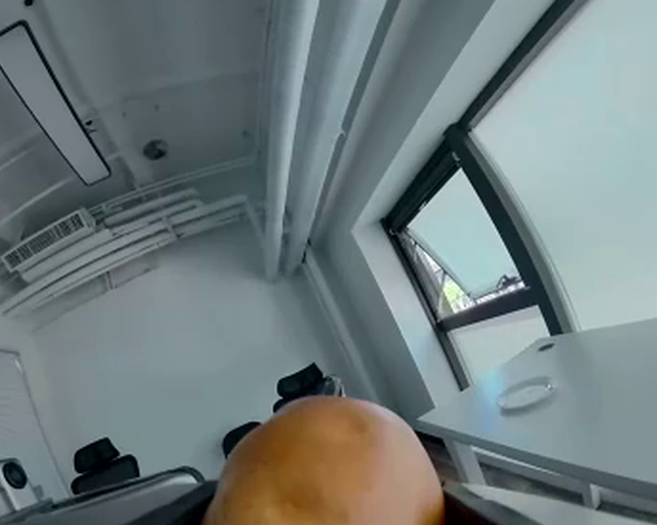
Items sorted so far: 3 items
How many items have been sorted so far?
3 items
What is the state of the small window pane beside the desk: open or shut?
The small window pane is tilted open.
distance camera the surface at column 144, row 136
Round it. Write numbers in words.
two hundred twenty-two centimetres
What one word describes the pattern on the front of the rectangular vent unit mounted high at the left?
Slatted
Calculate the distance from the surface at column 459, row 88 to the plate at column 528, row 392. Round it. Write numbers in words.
one hundred fifteen centimetres
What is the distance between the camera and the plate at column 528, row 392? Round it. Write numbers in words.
fifty-six centimetres
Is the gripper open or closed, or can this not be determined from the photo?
Can't tell, no jaws are clearly visible
